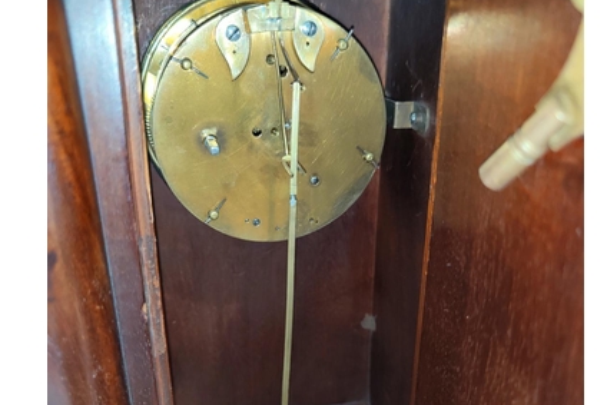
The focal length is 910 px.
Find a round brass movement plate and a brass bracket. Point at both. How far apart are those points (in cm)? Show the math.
Round brass movement plate: pixel (252, 112), depth ~ 42.1 cm
Brass bracket: pixel (408, 115), depth ~ 43.8 cm
Difference across the image ~ 7.4 cm
Depth difference = 43.8 - 42.1 = 1.7 cm
Distance = sqrt(difference across the image**2 + depth difference**2) = sqrt(7.4**2 + 1.7**2) = 7.6 cm
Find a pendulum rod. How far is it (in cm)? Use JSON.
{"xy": [291, 235], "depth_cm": 43.4}
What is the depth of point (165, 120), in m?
0.408
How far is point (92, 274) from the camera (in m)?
0.341
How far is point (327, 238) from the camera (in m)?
0.509
